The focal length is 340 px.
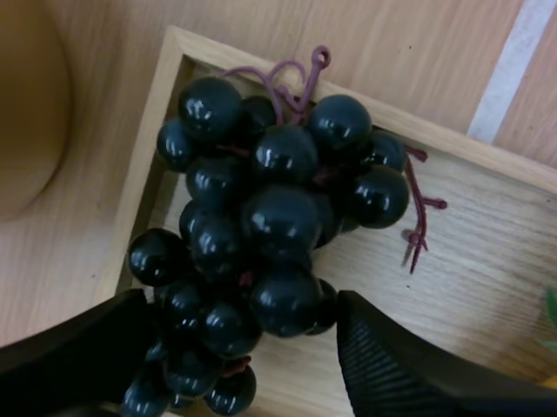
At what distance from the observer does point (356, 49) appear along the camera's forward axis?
5.56 inches

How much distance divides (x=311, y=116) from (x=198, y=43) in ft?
0.179

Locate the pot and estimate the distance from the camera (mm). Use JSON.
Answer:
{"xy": [25, 114], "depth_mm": 116}

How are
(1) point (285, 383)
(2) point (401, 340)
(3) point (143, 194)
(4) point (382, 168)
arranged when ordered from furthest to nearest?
(1) point (285, 383) → (3) point (143, 194) → (4) point (382, 168) → (2) point (401, 340)

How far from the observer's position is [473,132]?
5.67 inches

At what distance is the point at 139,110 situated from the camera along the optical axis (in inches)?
6.00

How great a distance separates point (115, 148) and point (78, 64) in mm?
40

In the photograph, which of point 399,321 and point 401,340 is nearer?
point 401,340

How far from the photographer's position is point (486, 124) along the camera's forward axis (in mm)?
143

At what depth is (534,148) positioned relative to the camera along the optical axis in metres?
0.143

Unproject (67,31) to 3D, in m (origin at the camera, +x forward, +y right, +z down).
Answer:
(0.148, -0.094, -0.080)

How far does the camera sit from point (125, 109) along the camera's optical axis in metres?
0.153

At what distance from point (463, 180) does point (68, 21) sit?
0.184 metres

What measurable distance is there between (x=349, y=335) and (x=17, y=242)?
169mm

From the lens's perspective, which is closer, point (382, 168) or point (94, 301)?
point (382, 168)

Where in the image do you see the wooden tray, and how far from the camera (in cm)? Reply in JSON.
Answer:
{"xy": [487, 287], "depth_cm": 14.8}

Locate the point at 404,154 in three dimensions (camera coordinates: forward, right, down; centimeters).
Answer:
(11.3, 4.2, -2.0)

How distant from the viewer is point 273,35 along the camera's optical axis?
14.2 cm

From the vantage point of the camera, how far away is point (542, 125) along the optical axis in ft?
0.465
